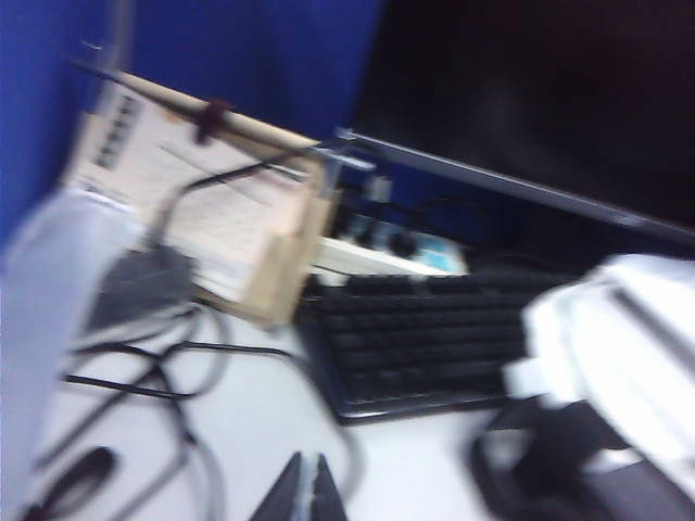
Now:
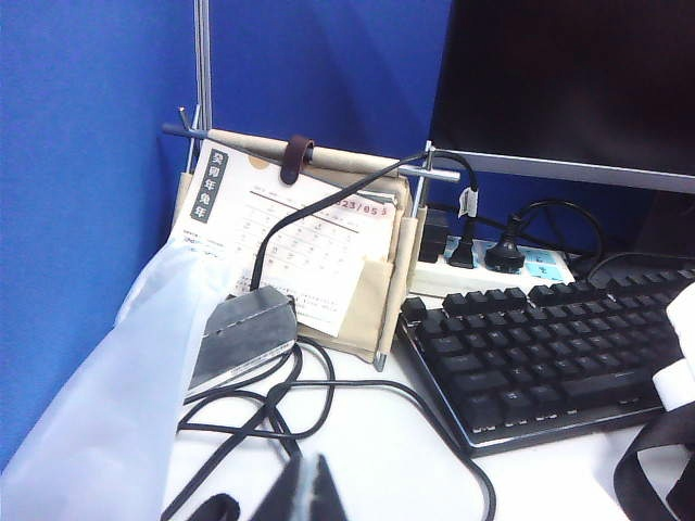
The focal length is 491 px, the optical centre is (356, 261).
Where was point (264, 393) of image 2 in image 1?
[155, 351]
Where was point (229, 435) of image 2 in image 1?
[116, 391]
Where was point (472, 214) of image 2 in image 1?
[381, 200]
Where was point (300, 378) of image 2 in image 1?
[193, 340]
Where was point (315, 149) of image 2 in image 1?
[234, 115]
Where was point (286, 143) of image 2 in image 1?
[205, 104]
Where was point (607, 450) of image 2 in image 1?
[466, 428]
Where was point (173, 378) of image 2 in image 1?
[58, 331]
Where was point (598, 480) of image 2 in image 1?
[454, 453]
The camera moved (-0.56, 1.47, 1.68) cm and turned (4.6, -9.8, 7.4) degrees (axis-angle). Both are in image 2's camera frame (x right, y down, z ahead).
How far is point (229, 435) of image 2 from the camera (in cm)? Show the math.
Same point in image 1: (116, 391)
Lens distortion: small
Without the rotation = (116, 391) rotated by (-4.6, 9.8, -7.4) degrees = (228, 448)
Shift in y = 448 - 435 = 13 px
Pixels from centre = 448 - 261 = 187 px
Depth = (focal length * move down - pixels from centre * move ahead) / shift = (491 * 1.47 - 187 * 1.68) / 13 = (721.77 - 314.16) / 13 = 407.61 / 13 = 31.4 cm
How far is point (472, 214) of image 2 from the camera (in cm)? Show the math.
Same point in image 1: (381, 200)
Lens distortion: small
Without the rotation = (381, 200) rotated by (-4.6, 9.8, -7.4) degrees = (460, 231)
Shift in y = 231 - 214 = 17 px
Pixels from centre = 231 - 261 = -30 px
Depth = (focal length * move down - pixels from centre * move ahead) / shift = (491 * 1.47 - (-30) * 1.68) / 17 = (721.77 - (-50.4)) / 17 = 772.17 / 17 = 45.4 cm
